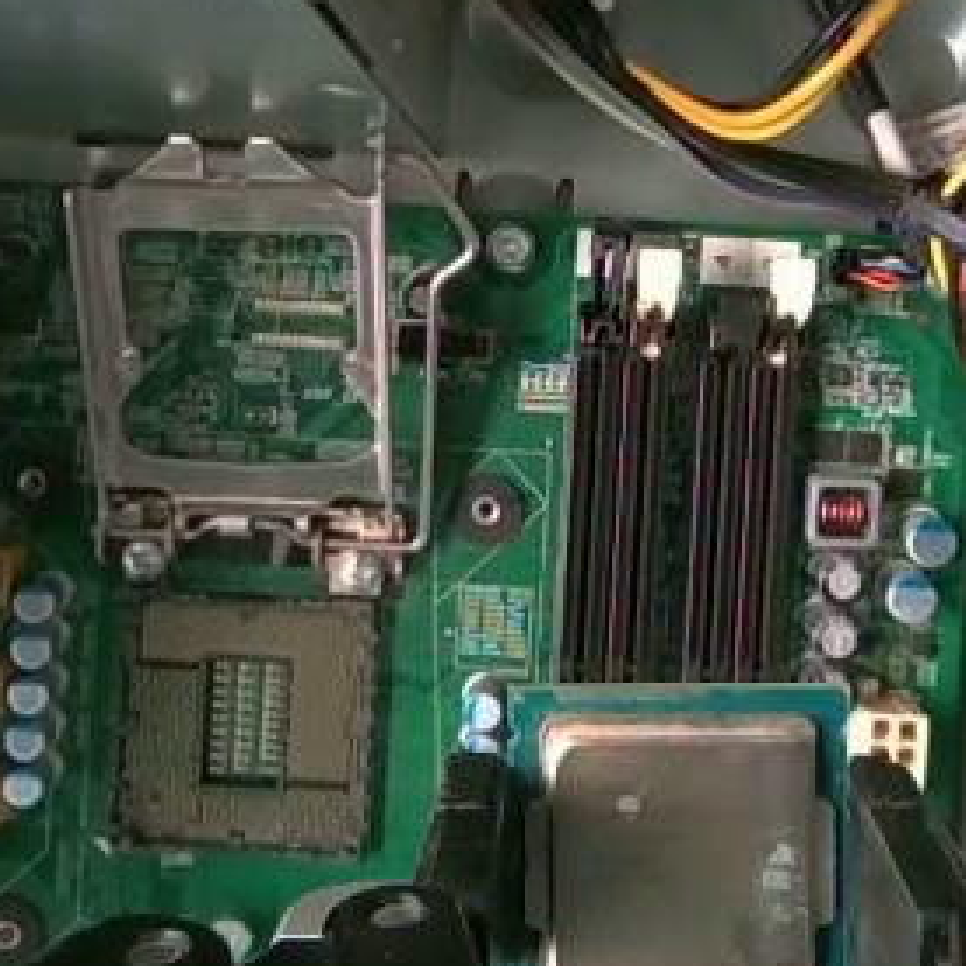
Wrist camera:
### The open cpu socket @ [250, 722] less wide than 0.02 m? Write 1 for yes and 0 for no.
0

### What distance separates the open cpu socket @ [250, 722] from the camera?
22.6 cm

